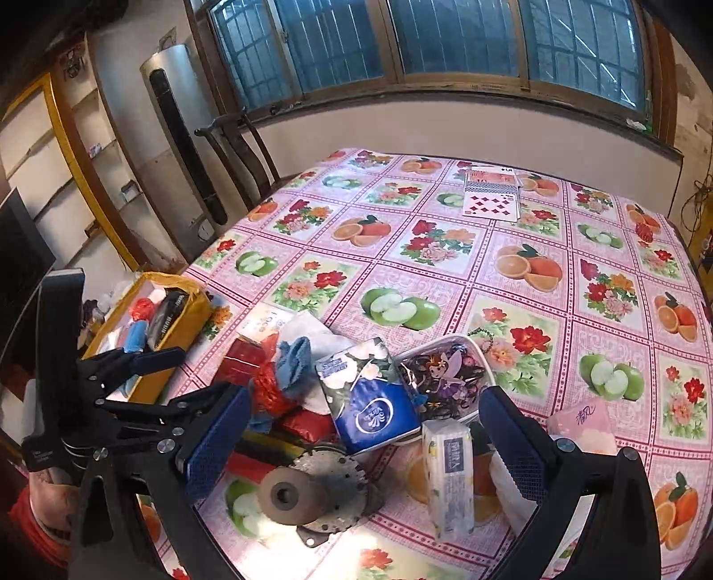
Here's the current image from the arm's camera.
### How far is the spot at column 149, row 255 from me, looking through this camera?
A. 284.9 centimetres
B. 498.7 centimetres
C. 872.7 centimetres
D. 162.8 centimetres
D

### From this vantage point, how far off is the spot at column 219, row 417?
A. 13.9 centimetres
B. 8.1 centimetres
B

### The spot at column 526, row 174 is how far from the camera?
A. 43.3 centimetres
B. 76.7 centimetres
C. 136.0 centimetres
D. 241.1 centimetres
A

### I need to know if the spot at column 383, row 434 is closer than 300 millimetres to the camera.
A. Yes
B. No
A

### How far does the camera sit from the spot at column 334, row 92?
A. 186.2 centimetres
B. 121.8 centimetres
B

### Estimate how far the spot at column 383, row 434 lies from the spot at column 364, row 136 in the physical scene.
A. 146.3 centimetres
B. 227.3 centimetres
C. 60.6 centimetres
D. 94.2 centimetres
A

